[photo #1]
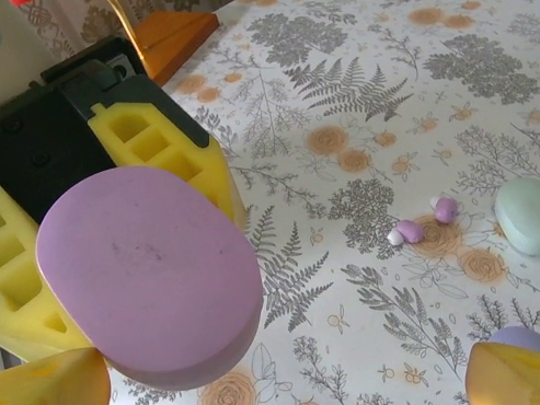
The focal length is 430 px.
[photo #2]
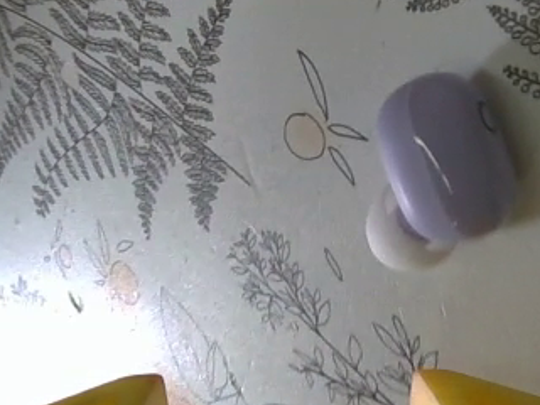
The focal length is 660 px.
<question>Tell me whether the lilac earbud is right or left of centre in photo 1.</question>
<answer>right</answer>
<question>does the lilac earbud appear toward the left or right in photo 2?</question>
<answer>right</answer>
